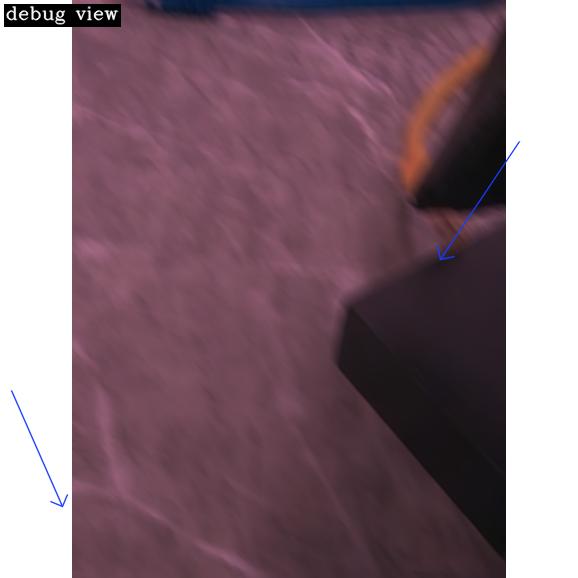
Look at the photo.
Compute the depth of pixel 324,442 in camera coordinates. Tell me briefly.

Pixel 324,442 sits about 16.8 centimeters away.

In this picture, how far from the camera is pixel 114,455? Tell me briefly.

Pixel 114,455 sits about 16.3 centimeters away.

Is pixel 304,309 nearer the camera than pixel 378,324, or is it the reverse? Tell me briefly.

Pixel 378,324, by the look of it.

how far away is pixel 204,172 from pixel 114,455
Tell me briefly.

That's roughly 10.2 centimeters.

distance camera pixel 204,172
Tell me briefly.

Approximately 23.0 centimeters.

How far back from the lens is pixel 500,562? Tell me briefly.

Looks like 14.9 centimeters.

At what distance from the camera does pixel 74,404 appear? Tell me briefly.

Approximately 17.2 centimeters.

